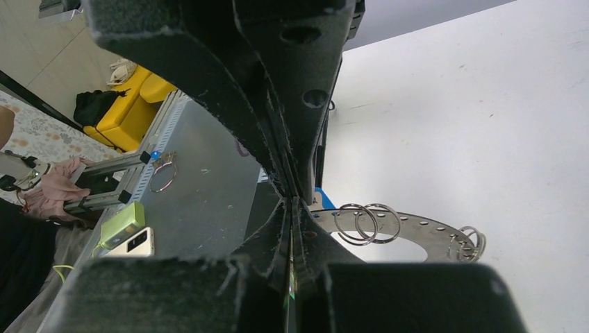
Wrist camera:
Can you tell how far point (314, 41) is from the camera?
6.7 cm
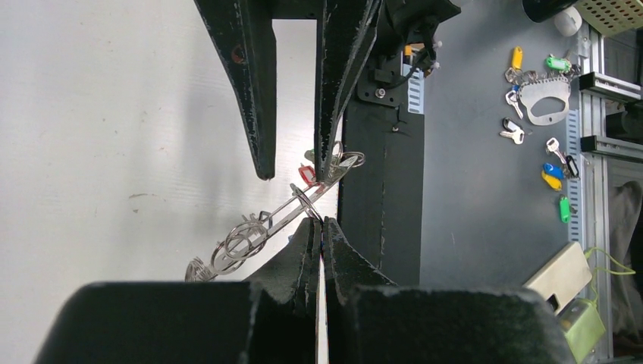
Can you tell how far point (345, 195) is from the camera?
43.9 cm
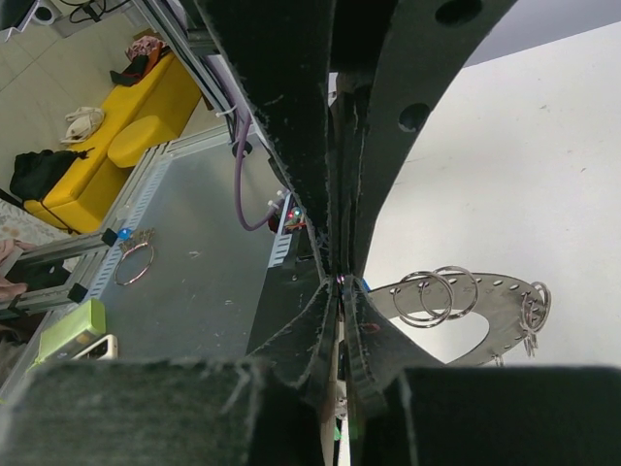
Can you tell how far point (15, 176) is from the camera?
247.3 cm
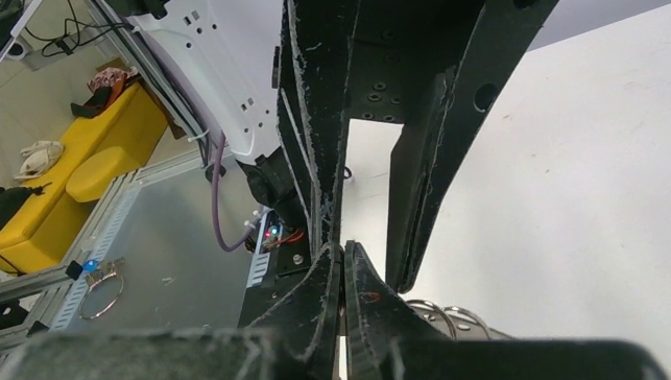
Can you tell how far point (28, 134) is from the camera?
279.6 cm
